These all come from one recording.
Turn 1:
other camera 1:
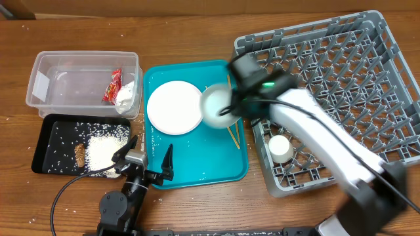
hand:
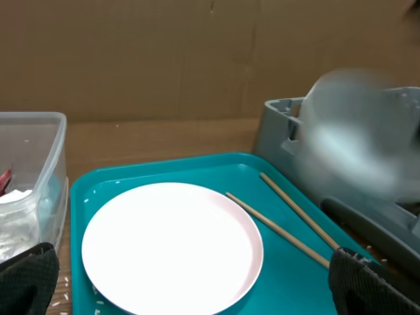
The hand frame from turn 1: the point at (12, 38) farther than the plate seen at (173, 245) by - 15.6cm
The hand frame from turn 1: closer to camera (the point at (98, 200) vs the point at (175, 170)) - the point at (98, 200)
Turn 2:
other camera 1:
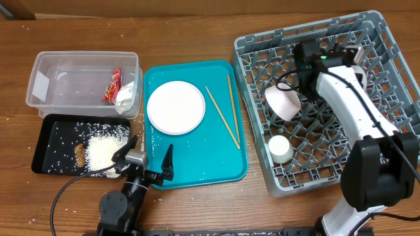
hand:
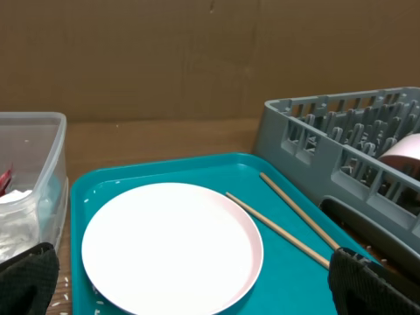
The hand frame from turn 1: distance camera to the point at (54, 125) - 33.5cm
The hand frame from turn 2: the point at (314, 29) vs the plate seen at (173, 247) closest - the plate seen at (173, 247)
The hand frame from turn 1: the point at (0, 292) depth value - 6.5cm
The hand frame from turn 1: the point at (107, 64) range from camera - 53.3cm
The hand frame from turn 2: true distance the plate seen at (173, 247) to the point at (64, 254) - 11.4cm
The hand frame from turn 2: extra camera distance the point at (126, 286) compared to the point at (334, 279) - 16.5cm
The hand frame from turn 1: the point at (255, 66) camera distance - 62.6cm
